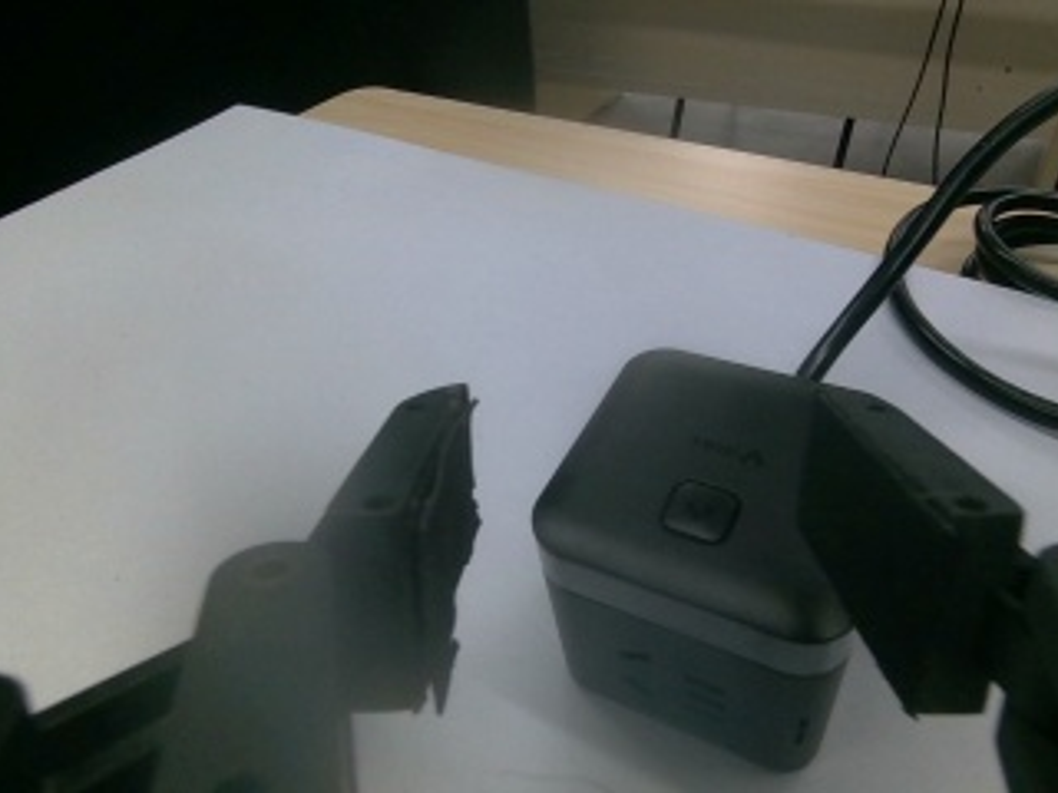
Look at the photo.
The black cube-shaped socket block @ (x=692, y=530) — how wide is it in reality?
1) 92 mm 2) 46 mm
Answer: 2
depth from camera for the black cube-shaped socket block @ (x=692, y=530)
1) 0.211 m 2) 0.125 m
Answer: 2
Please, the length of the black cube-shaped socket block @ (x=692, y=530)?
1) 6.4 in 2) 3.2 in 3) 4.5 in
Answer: 2
